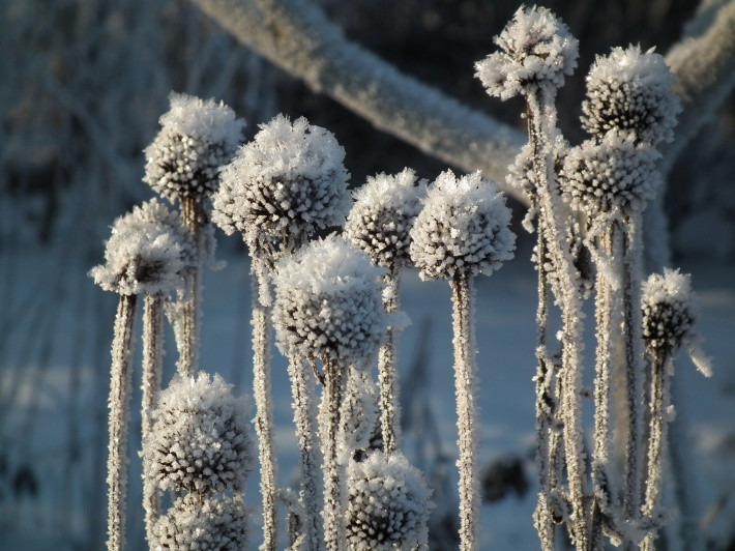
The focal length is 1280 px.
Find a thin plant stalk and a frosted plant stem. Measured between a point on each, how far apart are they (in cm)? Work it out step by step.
Thin plant stalk: at (466, 409), depth ≈ 29.4 cm
Frosted plant stem: at (569, 316), depth ≈ 30.6 cm
Difference in the image plane ≈ 3.3 cm
Depth difference = 30.6 − 29.4 = 1.2 cm
Straight-line distance = √(difference in the image plane² + depth difference²) = √(3.3² + 1.2²) = 3.5 cm
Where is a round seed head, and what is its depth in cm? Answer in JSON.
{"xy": [199, 437], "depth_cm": 28.3}
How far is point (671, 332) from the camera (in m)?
0.34
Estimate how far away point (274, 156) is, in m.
0.29
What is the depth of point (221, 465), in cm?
28.4
